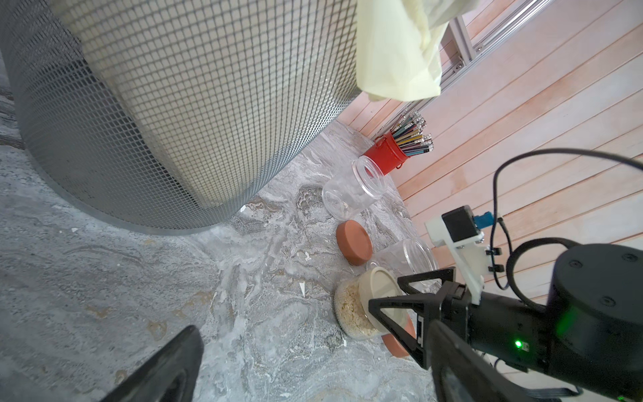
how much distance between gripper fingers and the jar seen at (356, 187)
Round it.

The gap from the gripper tips to the jar seen at (356, 187) is around 30 centimeters.

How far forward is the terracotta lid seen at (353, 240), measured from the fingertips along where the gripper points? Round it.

Along where the gripper points, the separation between its tips and the terracotta lid seen at (353, 240) is 27 centimeters.

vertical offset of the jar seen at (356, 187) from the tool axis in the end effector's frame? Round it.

For the arm to point straight at the jar seen at (356, 187), its up/down shift in gripper coordinates is 6 centimeters down.

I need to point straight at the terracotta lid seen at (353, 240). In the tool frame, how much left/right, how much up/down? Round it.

Aligning the claw with the terracotta lid seen at (353, 240) in the end effector's frame takes 7 centimeters right and 15 centimeters down.

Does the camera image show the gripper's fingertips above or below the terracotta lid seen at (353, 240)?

In the camera image, the gripper's fingertips are below the terracotta lid seen at (353, 240).

